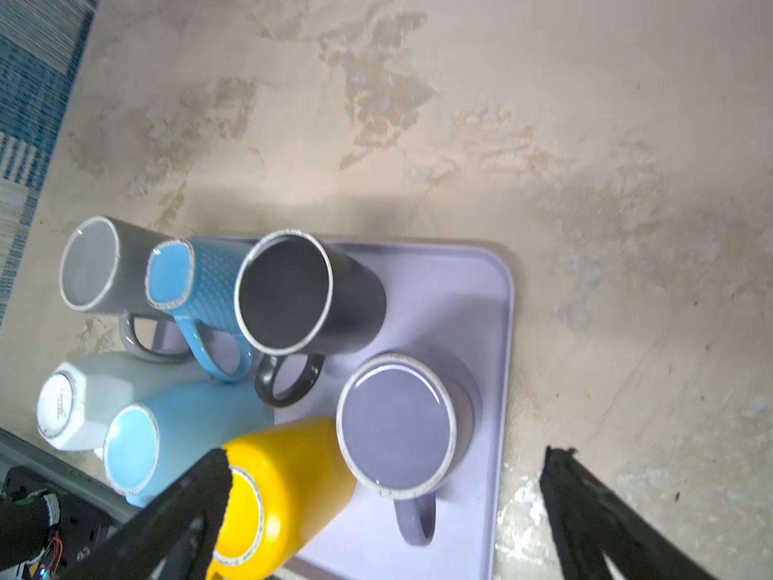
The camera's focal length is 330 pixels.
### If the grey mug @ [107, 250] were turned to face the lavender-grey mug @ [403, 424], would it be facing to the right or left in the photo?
right

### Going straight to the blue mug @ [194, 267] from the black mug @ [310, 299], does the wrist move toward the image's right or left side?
left

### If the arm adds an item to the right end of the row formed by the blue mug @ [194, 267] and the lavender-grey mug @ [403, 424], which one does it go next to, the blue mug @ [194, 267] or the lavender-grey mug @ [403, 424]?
the lavender-grey mug

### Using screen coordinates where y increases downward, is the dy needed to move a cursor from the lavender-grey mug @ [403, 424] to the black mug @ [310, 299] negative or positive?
negative

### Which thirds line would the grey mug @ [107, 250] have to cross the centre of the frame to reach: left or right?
right

